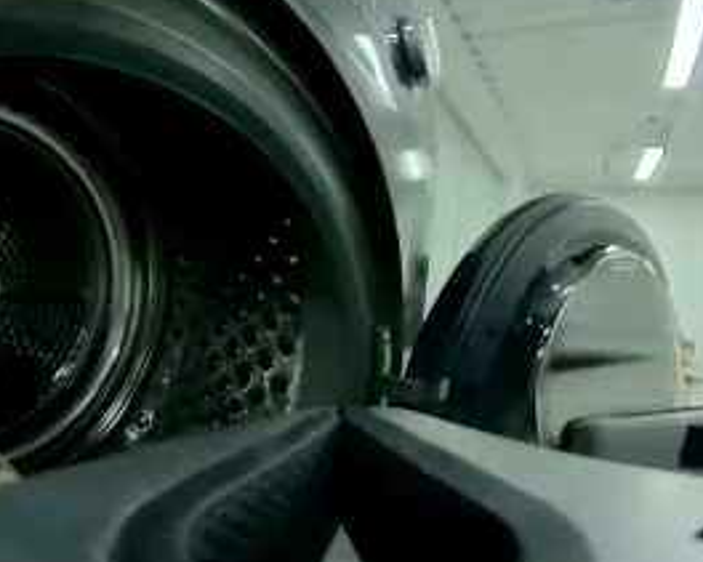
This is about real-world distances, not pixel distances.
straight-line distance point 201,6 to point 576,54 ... 3.6m
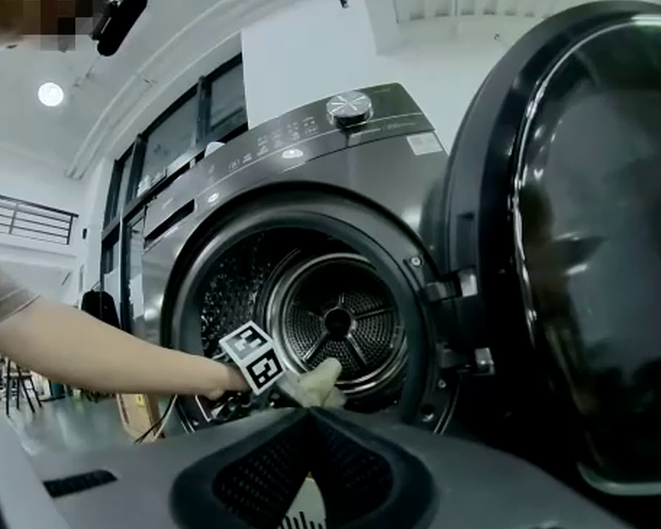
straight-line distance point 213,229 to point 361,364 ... 0.6m
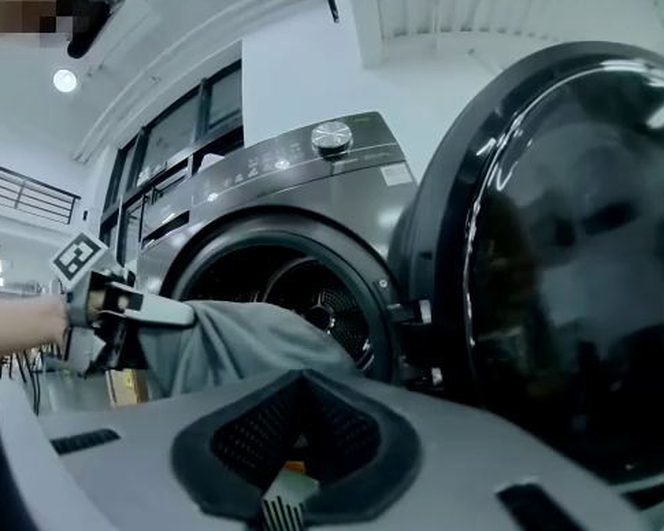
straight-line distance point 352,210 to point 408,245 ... 0.1m
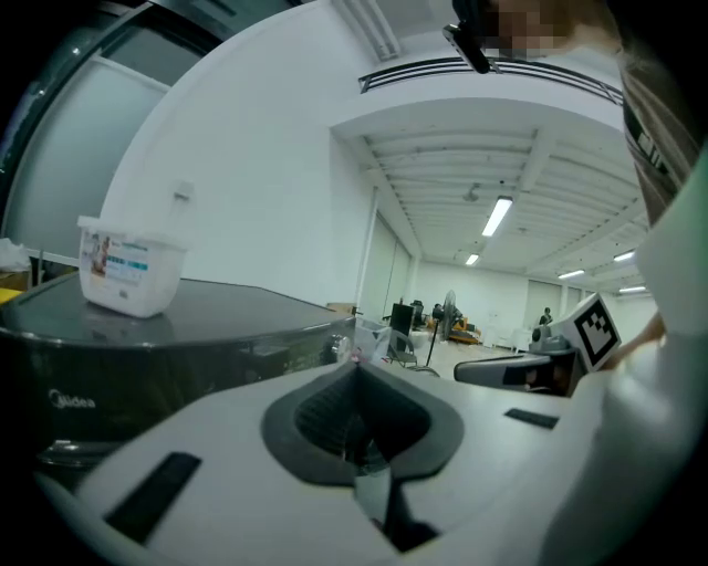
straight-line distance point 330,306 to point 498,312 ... 5.6m
